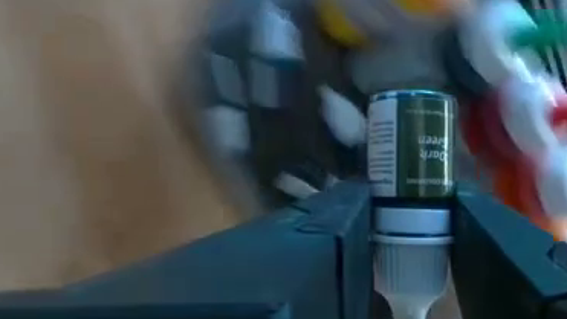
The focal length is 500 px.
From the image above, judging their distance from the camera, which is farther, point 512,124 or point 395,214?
point 512,124

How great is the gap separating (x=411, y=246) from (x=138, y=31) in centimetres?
16.4

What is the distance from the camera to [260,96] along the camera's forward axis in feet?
0.716

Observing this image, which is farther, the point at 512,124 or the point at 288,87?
the point at 288,87

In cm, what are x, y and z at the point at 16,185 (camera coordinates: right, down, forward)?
(-9.5, 0.9, 19.9)

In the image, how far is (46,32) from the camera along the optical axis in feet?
0.662

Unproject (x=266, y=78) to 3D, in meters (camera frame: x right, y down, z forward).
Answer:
(-0.007, -0.036, 0.219)

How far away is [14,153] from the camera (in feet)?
0.652

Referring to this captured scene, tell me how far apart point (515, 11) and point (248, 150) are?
125 millimetres

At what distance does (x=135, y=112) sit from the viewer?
0.215 meters

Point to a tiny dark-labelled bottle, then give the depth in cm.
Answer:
(413, 142), 9.2 cm

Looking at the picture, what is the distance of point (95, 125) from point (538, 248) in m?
0.181

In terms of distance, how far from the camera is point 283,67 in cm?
22.4

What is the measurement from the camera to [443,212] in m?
0.091

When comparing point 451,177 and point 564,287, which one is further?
point 451,177

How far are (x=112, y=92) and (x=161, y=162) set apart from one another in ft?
0.113

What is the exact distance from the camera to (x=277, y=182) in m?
0.229

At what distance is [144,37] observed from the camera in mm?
216
